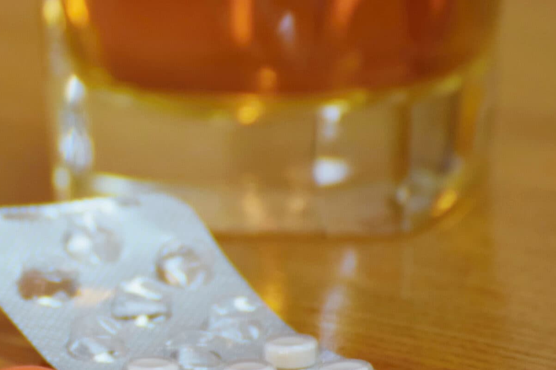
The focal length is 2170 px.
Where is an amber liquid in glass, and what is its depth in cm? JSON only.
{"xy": [273, 56], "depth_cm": 30.2}
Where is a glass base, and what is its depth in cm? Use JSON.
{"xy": [279, 151], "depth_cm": 30.6}
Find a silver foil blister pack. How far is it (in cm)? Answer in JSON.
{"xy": [182, 332], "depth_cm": 27.2}
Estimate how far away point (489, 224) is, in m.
0.312
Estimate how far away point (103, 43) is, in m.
0.312
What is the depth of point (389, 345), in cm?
27.3
